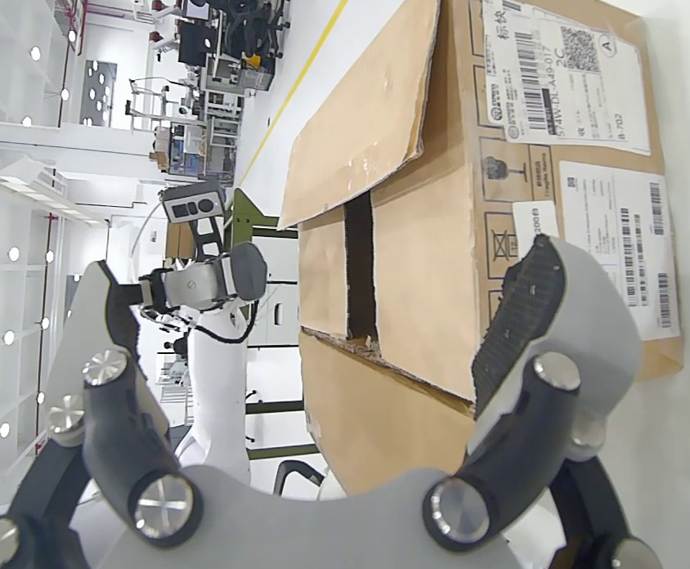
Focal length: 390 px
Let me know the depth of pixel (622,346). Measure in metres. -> 0.076 m
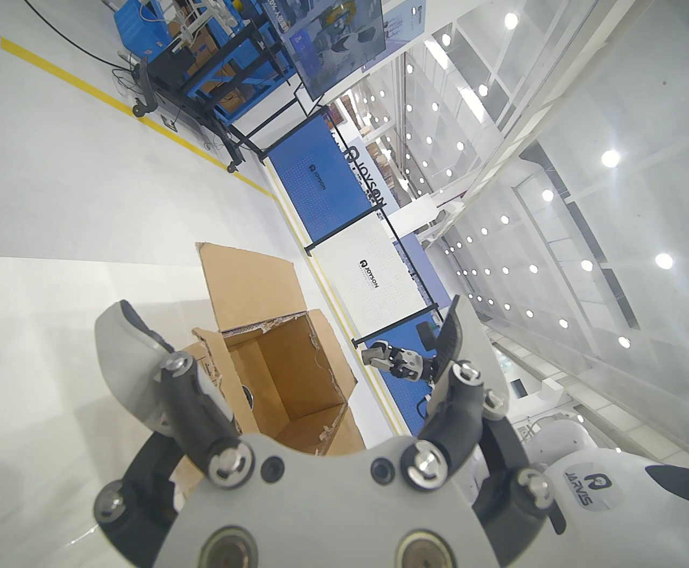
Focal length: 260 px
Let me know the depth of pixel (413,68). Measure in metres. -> 5.047 m
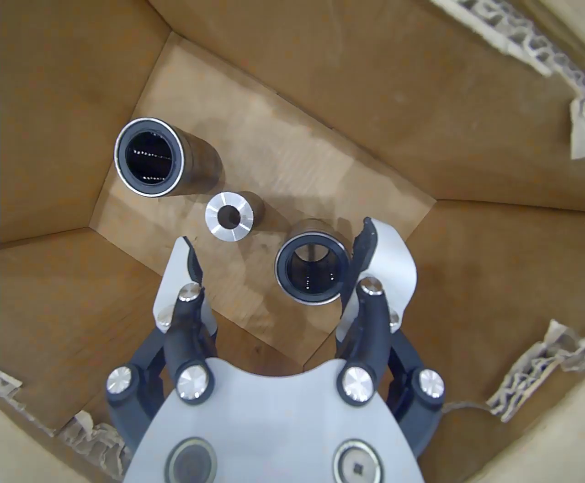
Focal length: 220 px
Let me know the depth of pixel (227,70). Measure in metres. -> 0.188 m
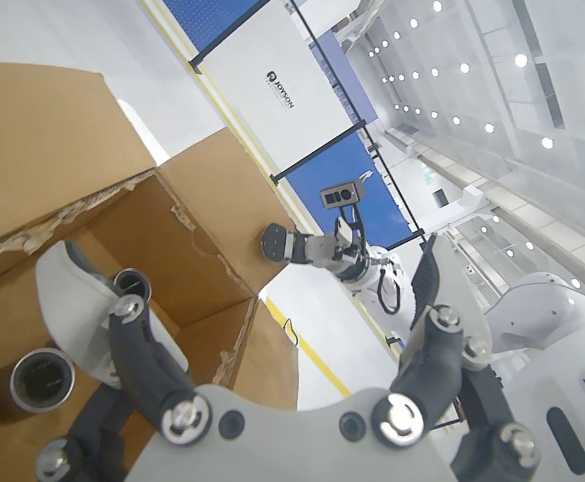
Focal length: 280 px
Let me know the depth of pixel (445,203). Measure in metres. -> 6.714 m
